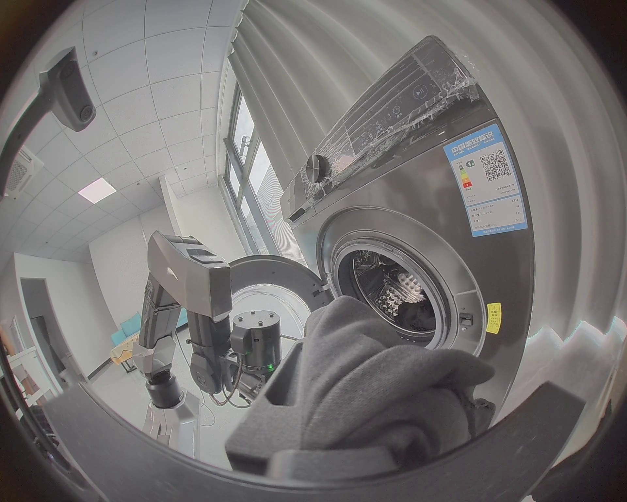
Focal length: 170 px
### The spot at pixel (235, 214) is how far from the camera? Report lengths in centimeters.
357.0

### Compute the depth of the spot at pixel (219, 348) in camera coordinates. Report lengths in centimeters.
19.2

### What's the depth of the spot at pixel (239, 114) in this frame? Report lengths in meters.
1.933

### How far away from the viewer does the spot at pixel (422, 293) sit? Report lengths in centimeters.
54.6

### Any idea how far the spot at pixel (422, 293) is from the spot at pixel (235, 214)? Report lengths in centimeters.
385.6

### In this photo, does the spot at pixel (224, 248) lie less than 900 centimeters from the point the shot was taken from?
yes

